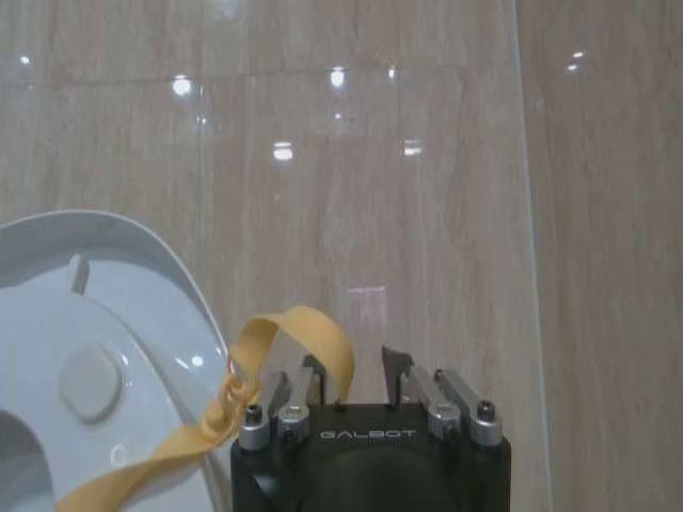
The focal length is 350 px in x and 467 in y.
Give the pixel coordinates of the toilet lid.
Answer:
(97, 352)

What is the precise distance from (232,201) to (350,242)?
17.5 centimetres

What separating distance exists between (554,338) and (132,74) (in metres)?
0.657

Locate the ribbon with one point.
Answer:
(304, 330)

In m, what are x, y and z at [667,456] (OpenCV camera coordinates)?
(0.280, 0.125, 0.299)

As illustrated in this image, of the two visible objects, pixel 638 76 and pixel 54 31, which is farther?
pixel 54 31

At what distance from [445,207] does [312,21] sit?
294mm

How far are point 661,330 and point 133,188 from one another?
62.8cm

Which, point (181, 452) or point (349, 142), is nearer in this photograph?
point (181, 452)

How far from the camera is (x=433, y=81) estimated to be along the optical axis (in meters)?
0.505

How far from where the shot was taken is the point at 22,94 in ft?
1.679

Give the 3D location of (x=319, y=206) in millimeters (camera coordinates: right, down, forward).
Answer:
(-36, -60, 483)

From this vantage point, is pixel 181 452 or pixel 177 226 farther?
pixel 177 226

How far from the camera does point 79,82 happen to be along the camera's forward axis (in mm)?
514

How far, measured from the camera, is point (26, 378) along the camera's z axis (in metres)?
0.193

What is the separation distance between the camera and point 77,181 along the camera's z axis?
496 mm

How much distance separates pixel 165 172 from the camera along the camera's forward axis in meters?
0.498

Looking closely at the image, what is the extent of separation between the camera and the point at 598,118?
376 mm

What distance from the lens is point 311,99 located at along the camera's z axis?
1.668ft
